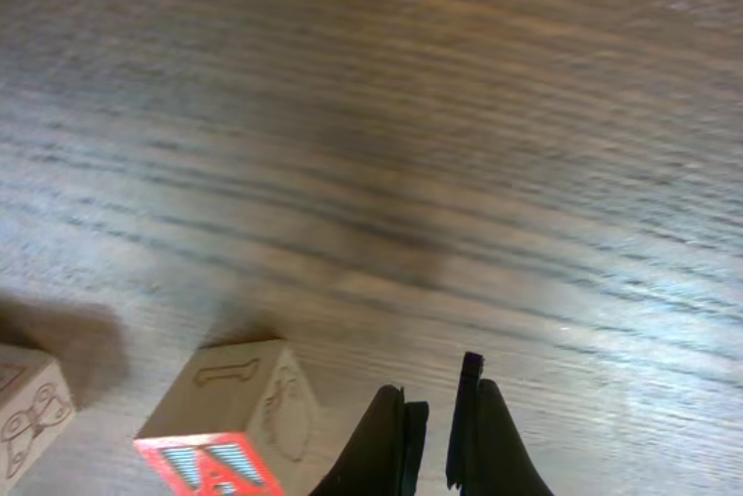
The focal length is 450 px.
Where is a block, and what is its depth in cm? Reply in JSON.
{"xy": [224, 434], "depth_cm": 10.4}
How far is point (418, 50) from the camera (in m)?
0.083
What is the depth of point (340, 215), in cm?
10.3
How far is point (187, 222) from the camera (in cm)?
10.7
